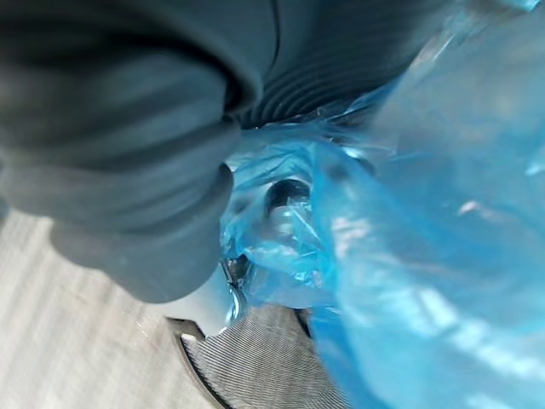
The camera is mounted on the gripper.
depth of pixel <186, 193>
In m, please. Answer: 0.066 m from the camera.
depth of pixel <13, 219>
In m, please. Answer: 0.970 m from the camera.
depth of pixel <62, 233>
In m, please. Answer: 0.065 m from the camera.
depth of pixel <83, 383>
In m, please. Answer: 0.572 m from the camera.
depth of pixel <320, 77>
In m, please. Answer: 0.106 m from the camera.
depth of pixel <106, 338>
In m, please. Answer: 0.581 m from the camera.
